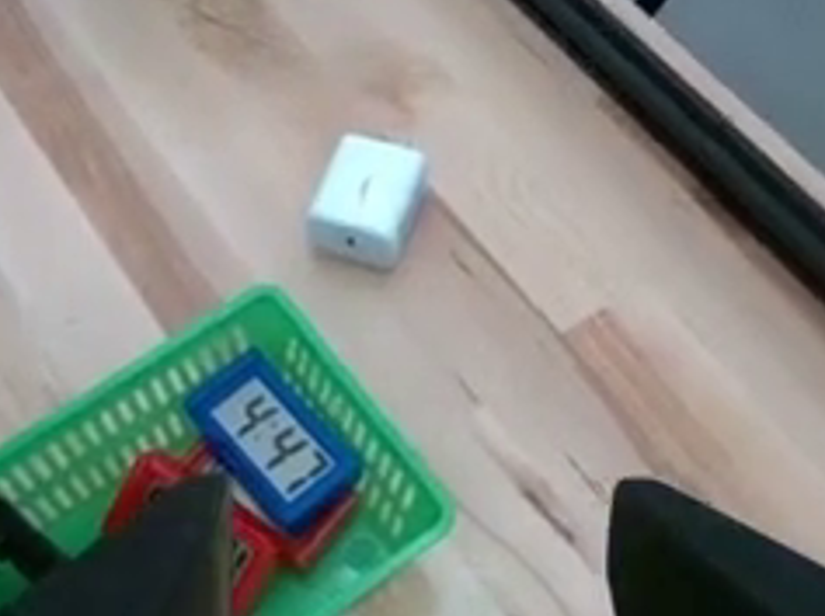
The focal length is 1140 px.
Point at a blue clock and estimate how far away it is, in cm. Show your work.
Location: (283, 450)
Endpoints: (217, 376), (330, 508)
Span in the image = √((330 - 217)² + (508 - 376)²) = 174 px
Real span ≈ 6.5 cm
Distance from the camera = focal length × real span / span in the image = 1140 × 6.5 / 174 = 42.6 cm
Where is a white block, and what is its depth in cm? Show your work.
Location: (367, 203)
Endpoints: (347, 259), (385, 144)
Span in the image = √((385 - 347)² + (259 - 144)²) = 121 px
Real span ≈ 5.1 cm
Distance from the camera = focal length × real span / span in the image = 1140 × 5.1 / 121 = 48.0 cm
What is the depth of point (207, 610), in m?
0.090
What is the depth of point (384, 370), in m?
0.458
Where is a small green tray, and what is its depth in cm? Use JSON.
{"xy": [57, 468], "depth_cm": 40.5}
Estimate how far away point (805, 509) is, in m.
0.422
